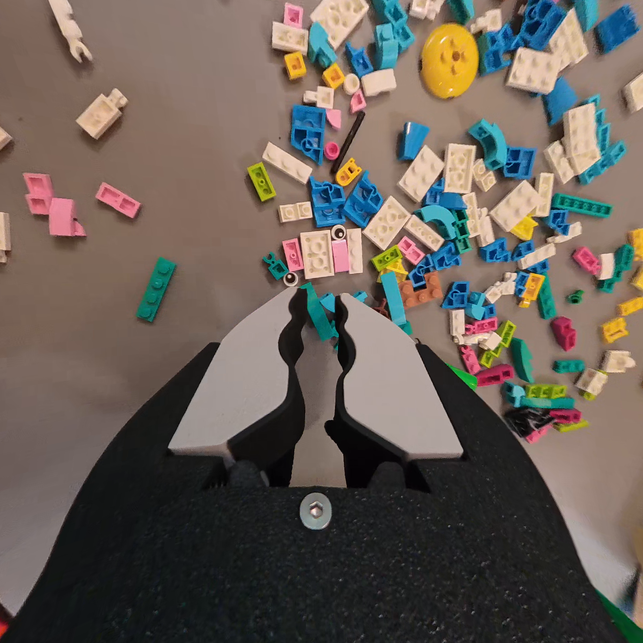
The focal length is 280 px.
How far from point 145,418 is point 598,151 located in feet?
0.853

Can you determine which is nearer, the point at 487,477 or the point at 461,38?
the point at 487,477

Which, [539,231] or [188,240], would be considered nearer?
[188,240]

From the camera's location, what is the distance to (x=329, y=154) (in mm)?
138

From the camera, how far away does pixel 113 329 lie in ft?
0.466

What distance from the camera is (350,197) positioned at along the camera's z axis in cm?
14.6

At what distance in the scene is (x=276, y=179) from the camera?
14.1 centimetres

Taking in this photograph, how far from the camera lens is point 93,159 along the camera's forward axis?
0.124 m

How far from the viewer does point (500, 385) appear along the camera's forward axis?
0.199 meters

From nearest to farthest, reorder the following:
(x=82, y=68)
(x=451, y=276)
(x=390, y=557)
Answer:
(x=390, y=557)
(x=82, y=68)
(x=451, y=276)

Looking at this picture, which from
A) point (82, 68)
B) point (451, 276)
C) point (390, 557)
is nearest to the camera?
point (390, 557)

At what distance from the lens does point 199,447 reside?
0.063 meters

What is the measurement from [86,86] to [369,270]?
15.3 centimetres

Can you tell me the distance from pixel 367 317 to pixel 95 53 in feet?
0.520

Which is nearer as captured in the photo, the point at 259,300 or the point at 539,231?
the point at 259,300

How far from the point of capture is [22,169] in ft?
0.392

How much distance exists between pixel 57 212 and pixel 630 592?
560 mm

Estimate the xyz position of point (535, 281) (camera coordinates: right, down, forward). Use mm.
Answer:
(136, -26, 179)

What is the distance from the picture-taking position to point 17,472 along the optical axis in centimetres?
14.8

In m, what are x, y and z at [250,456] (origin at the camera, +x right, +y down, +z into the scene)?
(-0.016, 0.031, 0.066)

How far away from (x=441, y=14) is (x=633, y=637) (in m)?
0.411

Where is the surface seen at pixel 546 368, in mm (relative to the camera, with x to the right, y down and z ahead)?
(162, 33, 204)

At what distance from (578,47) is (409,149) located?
111mm
